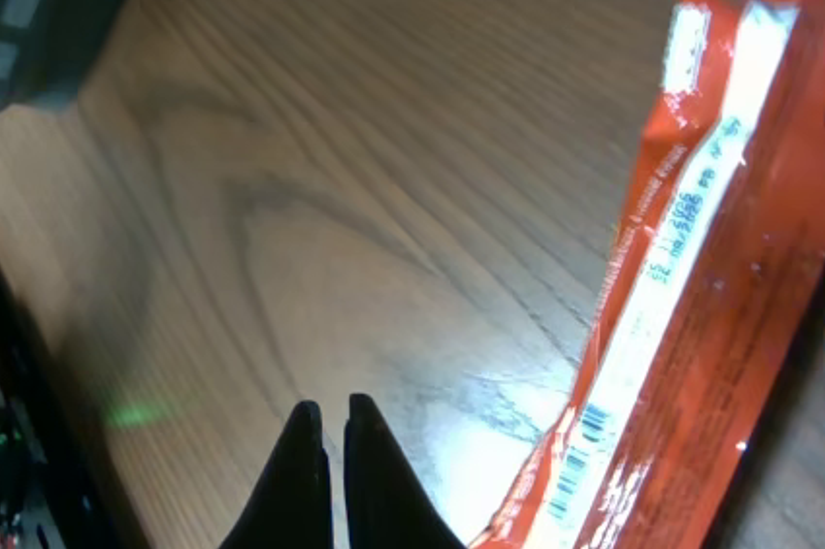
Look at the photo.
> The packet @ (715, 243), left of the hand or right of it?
right
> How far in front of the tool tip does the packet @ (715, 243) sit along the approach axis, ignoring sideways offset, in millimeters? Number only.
55
